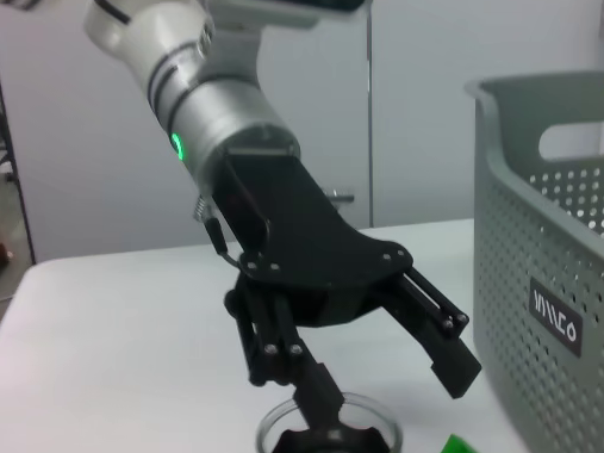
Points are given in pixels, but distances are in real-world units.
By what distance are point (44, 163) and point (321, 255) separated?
56.4 centimetres

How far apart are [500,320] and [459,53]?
419 mm

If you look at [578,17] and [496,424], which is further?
[578,17]

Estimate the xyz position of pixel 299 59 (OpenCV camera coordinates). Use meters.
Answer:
(-0.002, -0.179, 0.772)

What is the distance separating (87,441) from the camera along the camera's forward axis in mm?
456

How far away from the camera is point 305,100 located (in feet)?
2.586

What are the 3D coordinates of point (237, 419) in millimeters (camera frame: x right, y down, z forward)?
(-41, 123, 466)

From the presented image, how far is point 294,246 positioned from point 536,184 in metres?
0.268

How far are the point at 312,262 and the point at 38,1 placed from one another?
220mm

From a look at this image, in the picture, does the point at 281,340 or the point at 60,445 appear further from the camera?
the point at 60,445

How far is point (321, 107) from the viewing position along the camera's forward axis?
791 millimetres

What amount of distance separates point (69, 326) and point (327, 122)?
353 millimetres

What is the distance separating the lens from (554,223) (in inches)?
13.22

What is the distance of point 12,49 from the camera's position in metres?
0.760

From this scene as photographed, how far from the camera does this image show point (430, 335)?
346mm

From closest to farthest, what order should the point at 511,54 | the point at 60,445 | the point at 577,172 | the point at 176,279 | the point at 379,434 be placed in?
the point at 379,434 → the point at 60,445 → the point at 577,172 → the point at 176,279 → the point at 511,54

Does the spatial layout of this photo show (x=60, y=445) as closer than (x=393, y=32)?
Yes

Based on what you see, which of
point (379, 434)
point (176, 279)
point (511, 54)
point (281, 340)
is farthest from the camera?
point (511, 54)

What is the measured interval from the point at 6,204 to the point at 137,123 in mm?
2449

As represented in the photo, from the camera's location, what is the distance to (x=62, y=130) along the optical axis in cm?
79.3

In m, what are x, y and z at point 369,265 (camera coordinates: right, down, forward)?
(0.031, 0.018, 0.333)

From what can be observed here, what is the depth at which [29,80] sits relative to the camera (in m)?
0.773

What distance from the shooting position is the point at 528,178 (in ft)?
1.717
